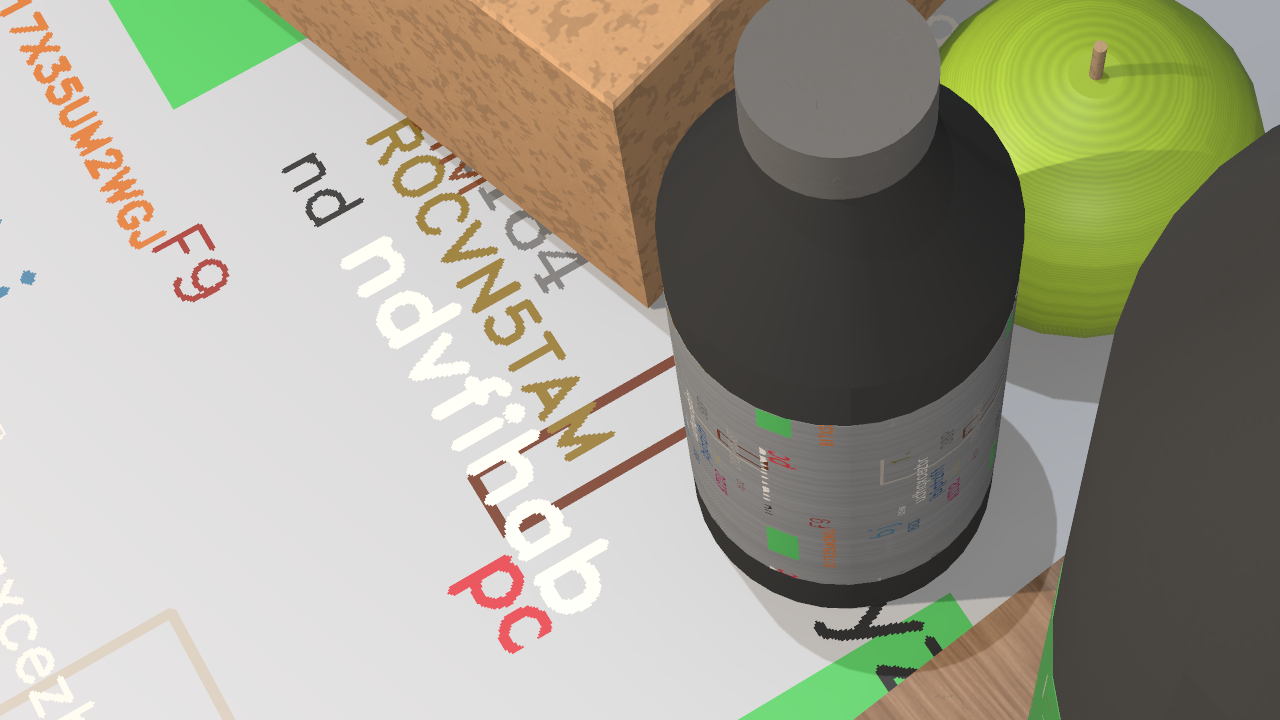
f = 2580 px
Q: How far off is the surface at 511,363 from the bottle at 841,303? Reply in plain English.
A: That's roughly 0.151 meters.
Q: Is the surface at 442,294 more than 1.1 meters from where the picture was taken?
A: No
Q: How much is the distance from the surface at 703,130 to the surface at 442,294? Reply in plain English.
A: Around 0.141 meters, point to point.
Q: quick q: the surface at 797,109 farther from cam than the surface at 595,365?
A: No
Q: How much distance separates the camera from the surface at 796,146? Reply in plain English.
A: 0.370 meters.
Q: I'm trying to tell which is farther from the camera, the bottle at 841,303 or the surface at 511,363. Reply in plain English.
A: The surface at 511,363 is more distant.
